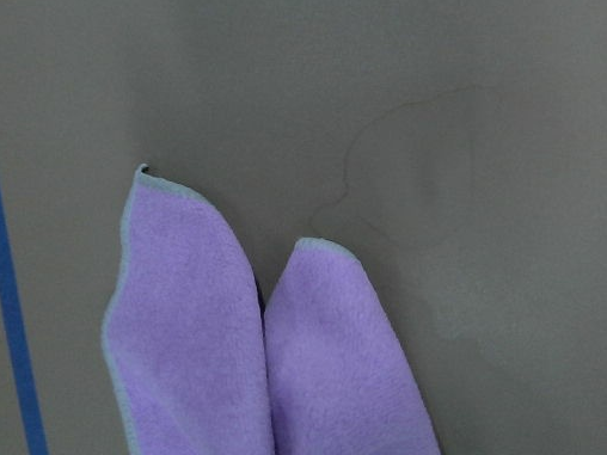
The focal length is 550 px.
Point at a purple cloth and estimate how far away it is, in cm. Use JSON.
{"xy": [345, 398], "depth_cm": 23.4}
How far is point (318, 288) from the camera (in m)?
0.247
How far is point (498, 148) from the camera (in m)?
0.258
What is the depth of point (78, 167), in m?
0.267
